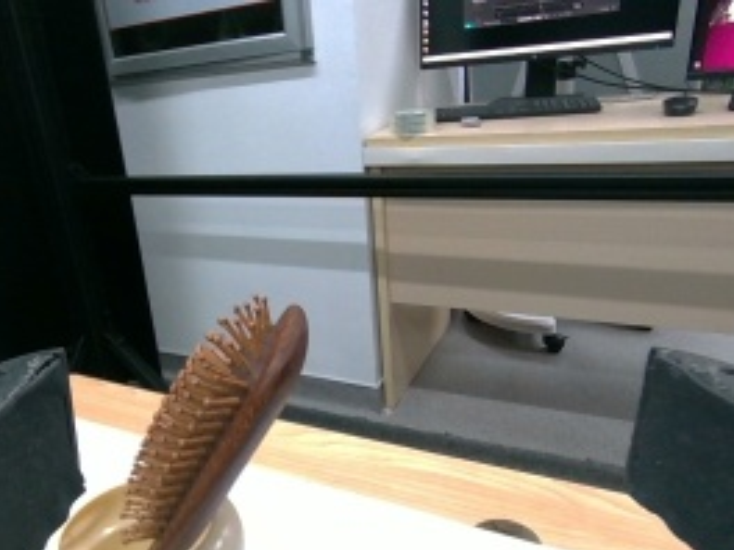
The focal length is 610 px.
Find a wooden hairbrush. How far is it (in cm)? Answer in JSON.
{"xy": [223, 401], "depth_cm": 23.3}
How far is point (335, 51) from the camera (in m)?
1.328
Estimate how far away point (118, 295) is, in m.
1.656
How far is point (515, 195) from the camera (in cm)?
100.1
